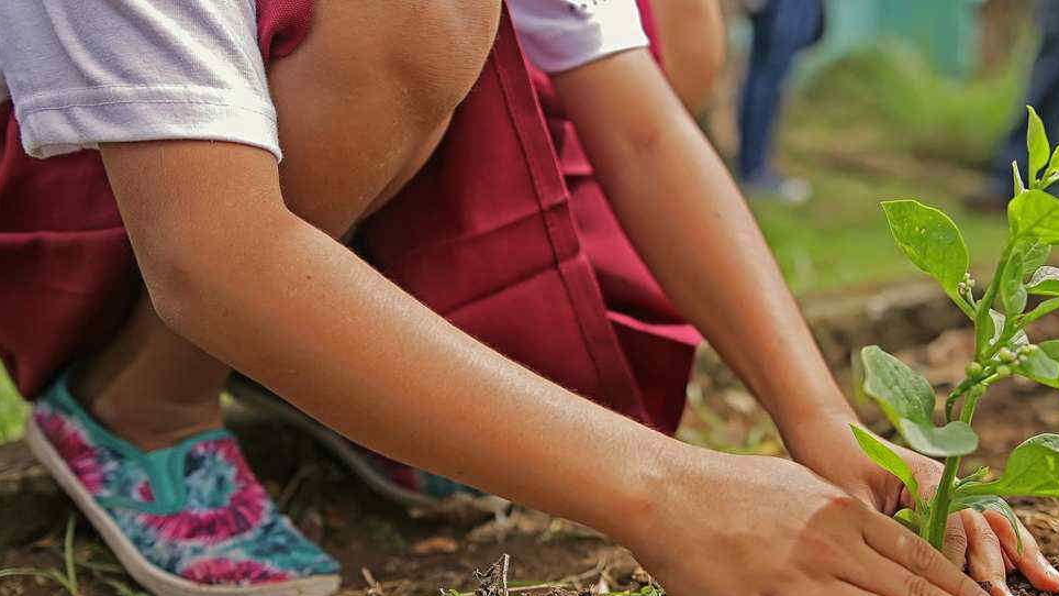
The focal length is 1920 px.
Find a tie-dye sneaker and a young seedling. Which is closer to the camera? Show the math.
Tie-dye sneaker: pixel (179, 512), depth ≈ 101.6 cm
Young seedling: pixel (1015, 356), depth ≈ 74.3 cm
Depths: 74.3 < 101.6
Closer to the camera: young seedling
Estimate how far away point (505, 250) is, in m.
0.998
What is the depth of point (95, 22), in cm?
75.9
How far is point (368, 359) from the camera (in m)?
0.754
